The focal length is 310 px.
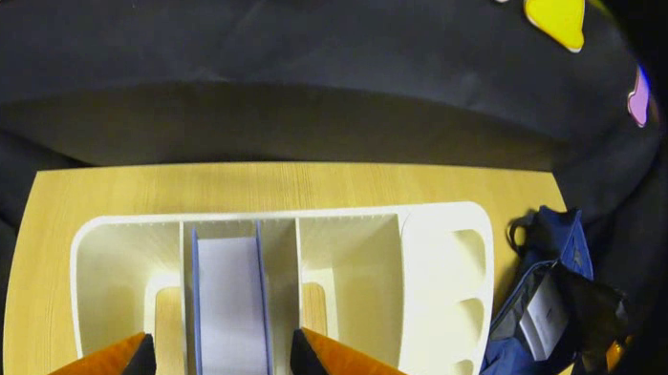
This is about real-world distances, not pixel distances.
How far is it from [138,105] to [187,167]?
0.482 feet

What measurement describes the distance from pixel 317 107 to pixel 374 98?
6.3 cm

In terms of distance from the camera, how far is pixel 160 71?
0.231 metres

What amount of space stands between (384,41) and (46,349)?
1.760 ft

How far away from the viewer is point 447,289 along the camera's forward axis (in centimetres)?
22.2

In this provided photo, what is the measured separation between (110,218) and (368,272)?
21.9 centimetres

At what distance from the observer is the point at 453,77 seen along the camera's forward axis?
0.307m

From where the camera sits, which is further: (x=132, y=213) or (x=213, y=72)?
(x=132, y=213)

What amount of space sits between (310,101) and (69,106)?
0.264 meters

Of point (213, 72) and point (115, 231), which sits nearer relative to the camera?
point (115, 231)

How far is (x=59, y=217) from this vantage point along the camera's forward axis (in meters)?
0.292

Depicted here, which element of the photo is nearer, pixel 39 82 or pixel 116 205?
pixel 39 82

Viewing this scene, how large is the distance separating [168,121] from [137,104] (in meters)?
0.044

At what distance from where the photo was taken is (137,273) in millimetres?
241

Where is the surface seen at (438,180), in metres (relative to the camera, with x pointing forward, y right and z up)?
(0.497, 0.178, 0.015)

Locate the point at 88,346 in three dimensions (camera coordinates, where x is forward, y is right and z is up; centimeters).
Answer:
(12.6, -15.1, -12.1)

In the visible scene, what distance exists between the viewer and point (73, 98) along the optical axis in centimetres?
22.0

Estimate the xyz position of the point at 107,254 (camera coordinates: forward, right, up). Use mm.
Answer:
(175, -164, -56)

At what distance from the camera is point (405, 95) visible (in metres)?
0.321

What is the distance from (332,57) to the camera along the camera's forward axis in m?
0.265

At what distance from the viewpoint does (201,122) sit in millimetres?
308
